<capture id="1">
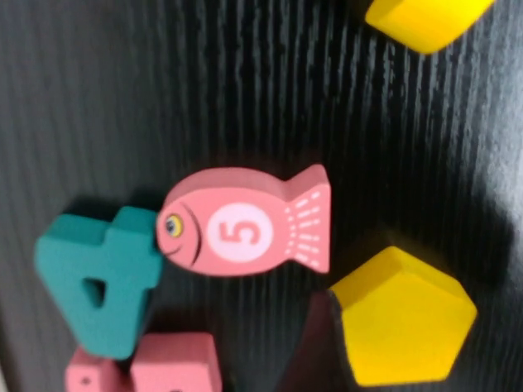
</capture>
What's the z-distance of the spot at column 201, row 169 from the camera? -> Roughly 115 mm.
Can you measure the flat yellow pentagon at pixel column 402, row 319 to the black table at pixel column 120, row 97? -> Roughly 82 mm.
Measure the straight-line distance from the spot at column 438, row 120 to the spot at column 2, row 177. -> Roughly 101 mm.
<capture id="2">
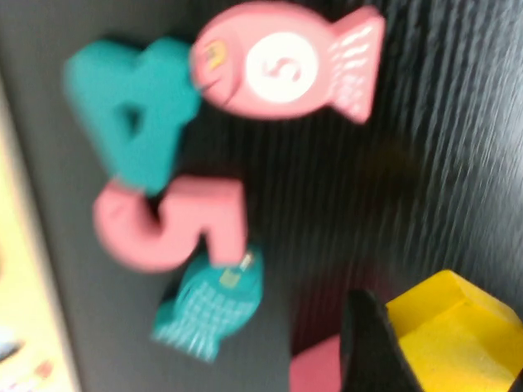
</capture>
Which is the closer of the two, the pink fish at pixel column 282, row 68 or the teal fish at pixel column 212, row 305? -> The pink fish.
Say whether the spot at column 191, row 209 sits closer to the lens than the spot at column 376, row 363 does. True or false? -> False.
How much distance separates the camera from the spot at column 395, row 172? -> Roughly 134 mm.
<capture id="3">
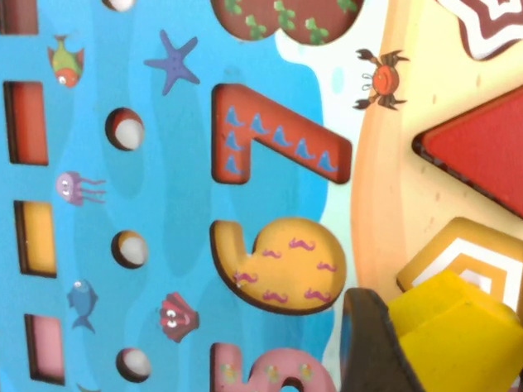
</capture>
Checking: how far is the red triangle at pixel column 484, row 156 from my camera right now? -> Roughly 115 mm.
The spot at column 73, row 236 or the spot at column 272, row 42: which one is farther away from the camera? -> The spot at column 73, row 236.
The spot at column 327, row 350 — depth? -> Roughly 142 mm.
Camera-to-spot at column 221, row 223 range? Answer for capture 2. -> Roughly 136 mm.
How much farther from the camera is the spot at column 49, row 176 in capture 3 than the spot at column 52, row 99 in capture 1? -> 43 mm.
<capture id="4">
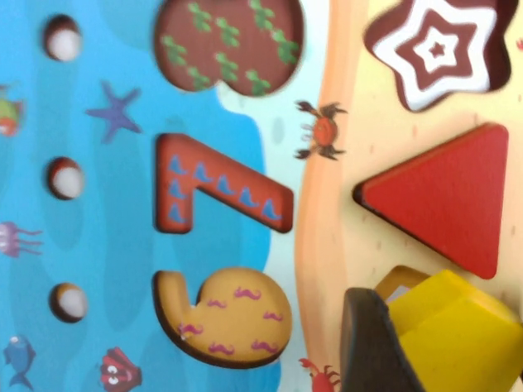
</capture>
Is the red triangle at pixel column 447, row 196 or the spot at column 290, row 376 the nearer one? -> The red triangle at pixel column 447, row 196.
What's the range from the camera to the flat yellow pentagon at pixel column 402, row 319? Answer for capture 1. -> Roughly 119 mm.
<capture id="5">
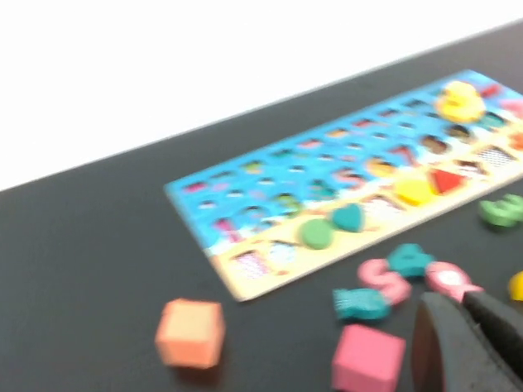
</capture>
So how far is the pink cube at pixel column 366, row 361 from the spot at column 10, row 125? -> Roughly 463 mm.
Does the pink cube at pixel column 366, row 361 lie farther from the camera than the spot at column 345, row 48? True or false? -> False.
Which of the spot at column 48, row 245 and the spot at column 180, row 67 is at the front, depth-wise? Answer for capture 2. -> The spot at column 180, row 67.
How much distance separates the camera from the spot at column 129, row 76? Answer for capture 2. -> Roughly 117 mm.
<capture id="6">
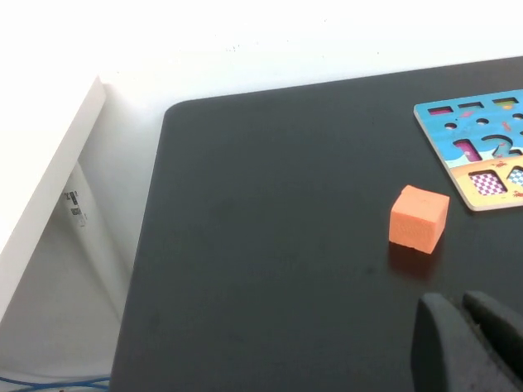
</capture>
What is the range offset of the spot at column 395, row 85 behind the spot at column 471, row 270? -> Roughly 262 mm.
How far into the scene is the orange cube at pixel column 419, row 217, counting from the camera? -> Roughly 410 mm.
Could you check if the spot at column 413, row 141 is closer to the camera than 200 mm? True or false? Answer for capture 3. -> True.
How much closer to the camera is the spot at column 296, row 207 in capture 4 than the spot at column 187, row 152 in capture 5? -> 510 mm.
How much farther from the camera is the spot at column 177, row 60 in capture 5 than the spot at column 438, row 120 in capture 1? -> 516 mm.
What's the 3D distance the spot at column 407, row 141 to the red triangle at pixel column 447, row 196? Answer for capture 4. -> Roughly 16 mm.
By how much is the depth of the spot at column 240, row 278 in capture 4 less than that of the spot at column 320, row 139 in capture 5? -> 494 mm.
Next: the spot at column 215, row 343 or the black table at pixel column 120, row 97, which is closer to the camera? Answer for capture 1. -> The black table at pixel column 120, row 97.
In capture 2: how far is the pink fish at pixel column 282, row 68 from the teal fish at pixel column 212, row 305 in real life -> Roughly 74 mm.
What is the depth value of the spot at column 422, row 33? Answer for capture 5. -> Roughly 783 mm.
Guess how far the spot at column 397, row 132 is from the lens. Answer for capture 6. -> Roughly 574 mm.
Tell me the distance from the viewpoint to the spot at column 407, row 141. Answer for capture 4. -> Roughly 119 mm.
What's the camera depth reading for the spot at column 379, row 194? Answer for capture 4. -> Roughly 116 mm.
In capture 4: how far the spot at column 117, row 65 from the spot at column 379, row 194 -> Roughly 75 mm.
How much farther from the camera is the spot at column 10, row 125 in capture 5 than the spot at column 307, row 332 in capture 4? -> 444 mm.
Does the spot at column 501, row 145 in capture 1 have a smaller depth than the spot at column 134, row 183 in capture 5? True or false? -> True.
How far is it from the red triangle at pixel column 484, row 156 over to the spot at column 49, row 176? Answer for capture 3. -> Roughly 122 mm.
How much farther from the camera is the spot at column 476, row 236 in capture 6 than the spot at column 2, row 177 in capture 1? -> 310 mm.
